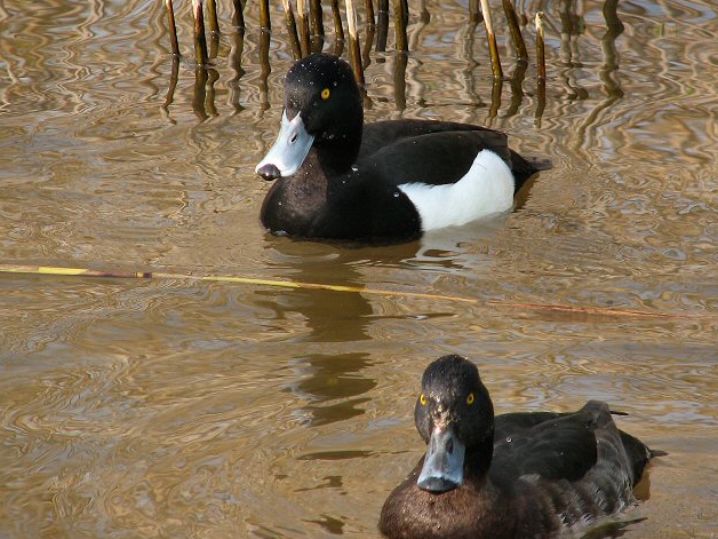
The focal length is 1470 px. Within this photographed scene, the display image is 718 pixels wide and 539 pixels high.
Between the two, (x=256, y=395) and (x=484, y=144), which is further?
(x=484, y=144)

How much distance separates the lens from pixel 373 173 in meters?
8.09

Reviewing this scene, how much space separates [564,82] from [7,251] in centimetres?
442

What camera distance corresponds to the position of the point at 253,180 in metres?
8.59

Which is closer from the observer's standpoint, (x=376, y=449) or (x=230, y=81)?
(x=376, y=449)

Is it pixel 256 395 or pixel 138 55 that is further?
pixel 138 55

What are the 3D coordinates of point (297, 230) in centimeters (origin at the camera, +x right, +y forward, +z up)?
(-33, 790, 21)

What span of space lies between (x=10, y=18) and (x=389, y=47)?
9.89 feet

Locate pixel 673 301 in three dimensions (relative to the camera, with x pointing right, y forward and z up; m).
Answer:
(1.47, 6.88, -0.15)

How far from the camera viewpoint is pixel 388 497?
16.5 feet

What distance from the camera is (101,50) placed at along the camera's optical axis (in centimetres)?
1089

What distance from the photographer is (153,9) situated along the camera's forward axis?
11768mm

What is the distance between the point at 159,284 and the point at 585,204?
2.54 metres

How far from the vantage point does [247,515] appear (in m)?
4.96

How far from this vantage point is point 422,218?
26.4ft

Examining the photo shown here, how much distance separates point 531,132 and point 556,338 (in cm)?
321

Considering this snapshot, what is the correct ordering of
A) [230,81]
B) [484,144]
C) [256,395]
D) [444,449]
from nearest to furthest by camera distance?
1. [444,449]
2. [256,395]
3. [484,144]
4. [230,81]

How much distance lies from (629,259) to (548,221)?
783 millimetres

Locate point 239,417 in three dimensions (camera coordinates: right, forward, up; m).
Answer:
(-0.46, 5.64, -0.57)

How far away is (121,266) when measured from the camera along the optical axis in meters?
7.31

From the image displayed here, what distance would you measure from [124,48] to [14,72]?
0.93 m

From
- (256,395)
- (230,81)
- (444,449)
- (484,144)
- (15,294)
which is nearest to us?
(444,449)

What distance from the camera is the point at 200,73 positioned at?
1044 cm
